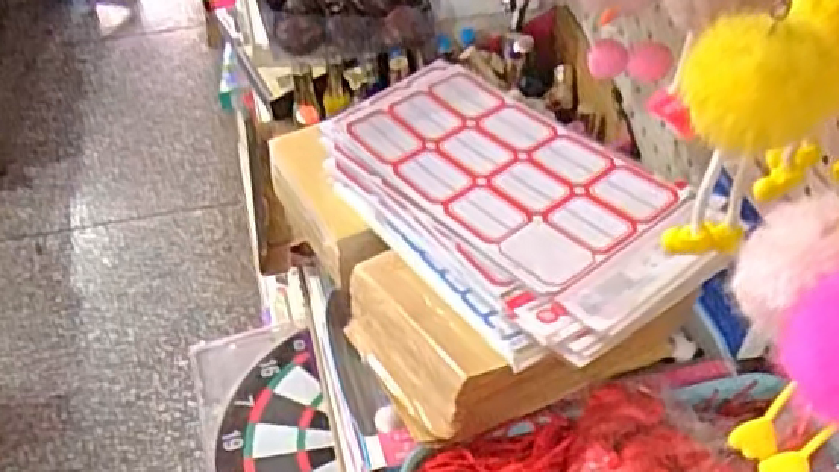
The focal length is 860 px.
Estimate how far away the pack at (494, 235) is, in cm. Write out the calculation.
Opposite edges: (396, 83), (641, 325)
Actual size ~ 22.4 cm
Size in pixels = sqrt((641 - 396)**2 + (325 - 83)**2) = 344 px
Depth = focal length * actual size / size in pixels = 860 * 22.4 / 344 = 56.0 cm
